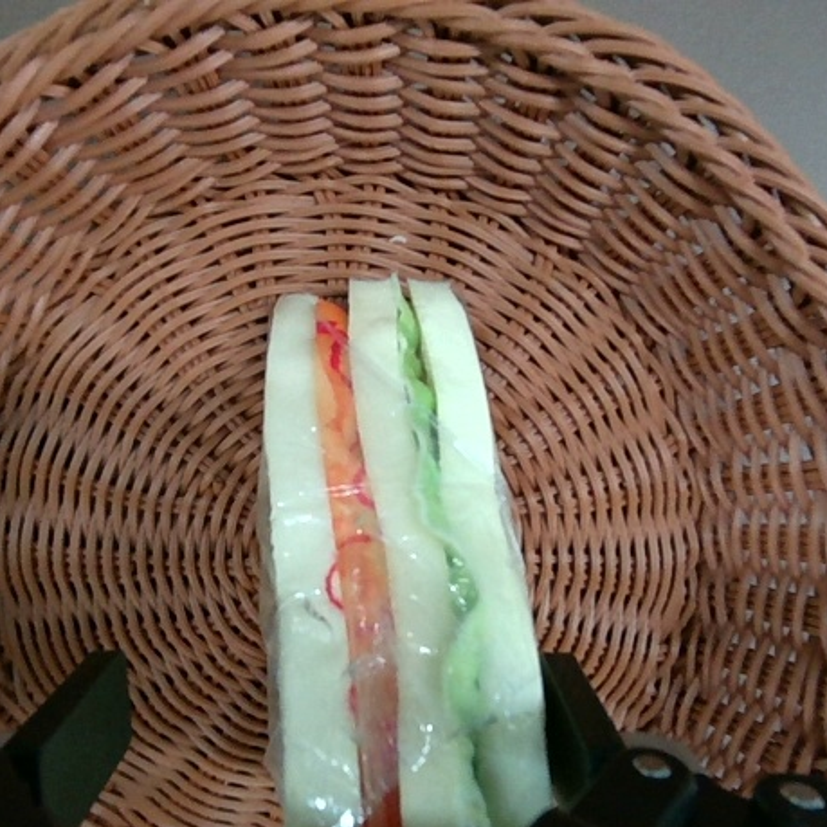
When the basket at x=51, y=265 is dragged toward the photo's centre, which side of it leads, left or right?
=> Right
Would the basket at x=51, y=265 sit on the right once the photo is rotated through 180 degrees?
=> Yes
